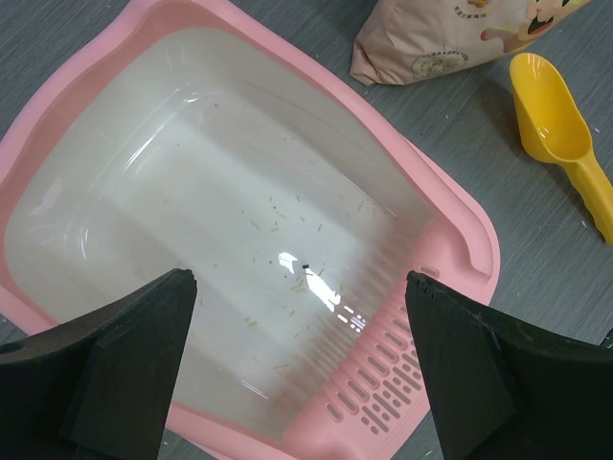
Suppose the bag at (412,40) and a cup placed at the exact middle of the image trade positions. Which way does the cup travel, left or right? Right.
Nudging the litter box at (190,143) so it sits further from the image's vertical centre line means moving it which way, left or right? Left.
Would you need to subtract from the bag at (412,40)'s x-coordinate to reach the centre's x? Yes.
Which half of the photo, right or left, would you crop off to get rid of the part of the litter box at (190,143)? Left.
